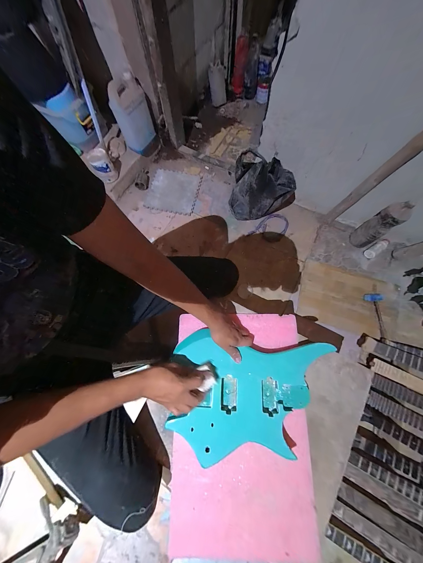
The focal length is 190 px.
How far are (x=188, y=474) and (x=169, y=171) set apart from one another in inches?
55.70

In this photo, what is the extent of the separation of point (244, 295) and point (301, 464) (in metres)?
0.64

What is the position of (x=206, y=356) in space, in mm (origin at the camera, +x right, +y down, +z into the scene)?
(-13, 192, 491)

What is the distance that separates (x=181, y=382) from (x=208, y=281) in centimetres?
26.2

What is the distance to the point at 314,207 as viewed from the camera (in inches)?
43.64

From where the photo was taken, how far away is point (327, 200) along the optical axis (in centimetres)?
103.8

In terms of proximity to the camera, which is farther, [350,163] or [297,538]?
[350,163]

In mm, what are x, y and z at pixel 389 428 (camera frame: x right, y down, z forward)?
(701, 581, 753)

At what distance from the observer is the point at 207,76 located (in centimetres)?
130.9

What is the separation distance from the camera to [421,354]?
82.4cm

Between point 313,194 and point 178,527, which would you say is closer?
point 178,527

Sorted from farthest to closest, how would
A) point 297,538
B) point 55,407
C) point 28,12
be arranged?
1. point 28,12
2. point 297,538
3. point 55,407

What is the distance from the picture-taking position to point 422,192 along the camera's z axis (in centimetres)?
79.6

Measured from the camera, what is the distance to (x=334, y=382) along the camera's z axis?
50.6cm

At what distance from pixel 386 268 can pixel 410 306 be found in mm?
213

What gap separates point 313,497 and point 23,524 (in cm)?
112.2

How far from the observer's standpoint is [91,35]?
87.5 centimetres

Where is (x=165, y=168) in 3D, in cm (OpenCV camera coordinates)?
(-30.1, -74.8, 126.3)

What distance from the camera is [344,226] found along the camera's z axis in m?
1.10

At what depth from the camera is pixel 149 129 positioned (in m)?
1.10

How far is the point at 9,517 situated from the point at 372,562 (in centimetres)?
134.0

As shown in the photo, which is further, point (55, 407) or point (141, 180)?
point (141, 180)

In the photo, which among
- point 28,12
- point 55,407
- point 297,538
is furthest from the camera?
point 28,12
